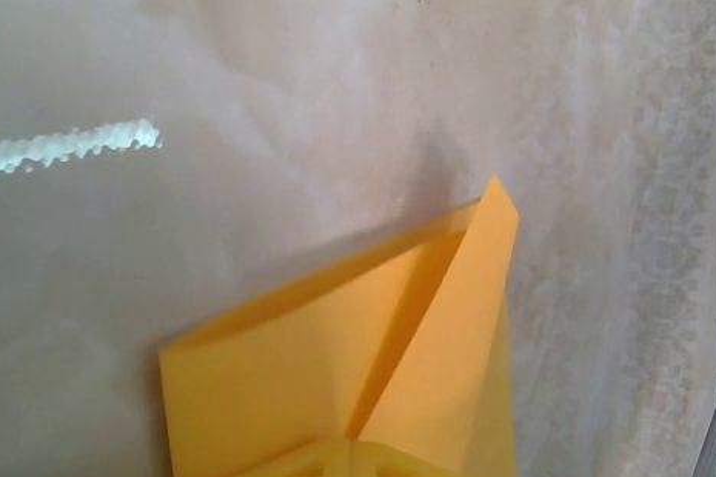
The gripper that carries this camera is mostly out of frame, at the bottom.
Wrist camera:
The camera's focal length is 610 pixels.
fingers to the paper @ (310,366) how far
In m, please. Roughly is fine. 0.02 metres
